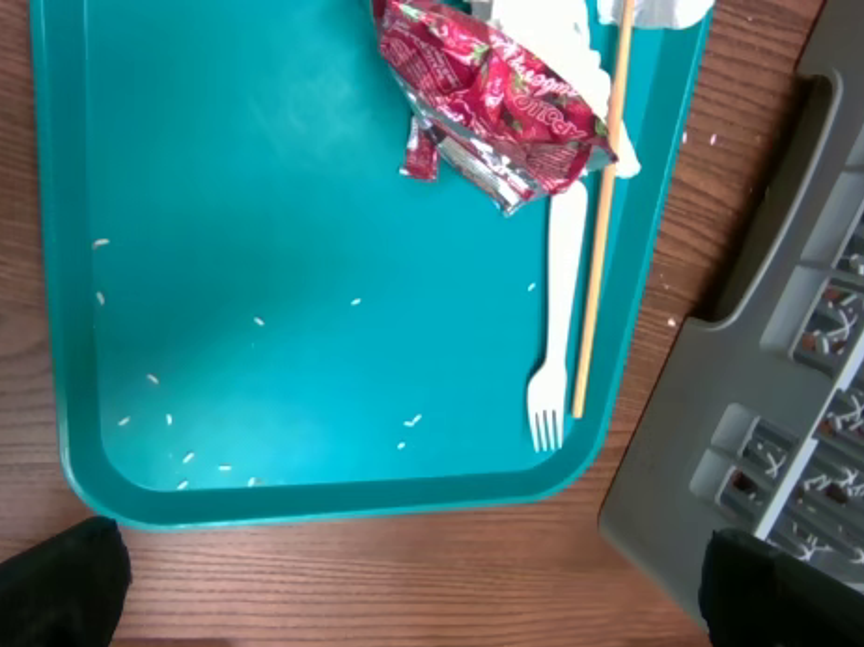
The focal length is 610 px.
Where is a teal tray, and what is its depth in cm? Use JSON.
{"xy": [224, 114], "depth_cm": 26.4}
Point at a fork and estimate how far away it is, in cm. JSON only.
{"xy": [545, 383], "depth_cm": 36.0}
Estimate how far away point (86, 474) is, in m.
0.29
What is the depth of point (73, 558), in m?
0.08
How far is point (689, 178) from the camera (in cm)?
35.4
